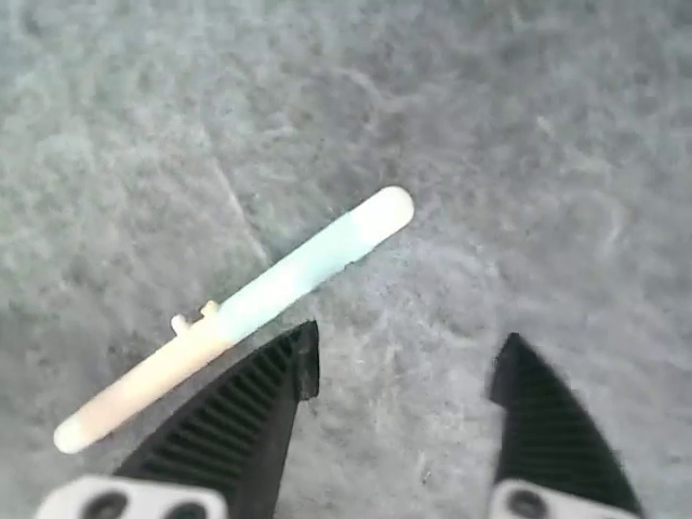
- What distance separates the spot at (300, 26) from the camera?
- 12.0 cm or so.
- distance from camera to the spot at (269, 29)?
- The spot at (269, 29) sits about 12.1 cm away.
- How far into the scene is the spot at (515, 355), counting from the camera?
- That's 11.8 cm.
- Report the depth value at the spot at (636, 302).
- Its depth is about 13.6 cm.
- In three-dimensional space, how far apart are the spot at (636, 302) and the spot at (515, 355)?
- That's roughly 4.5 cm.
- Tell me how far into the scene the spot at (351, 77) sits, measured from the camera.
- Maybe 12.3 cm.
- Depth reading at the spot at (561, 450)?
- The spot at (561, 450) sits about 8.8 cm away.
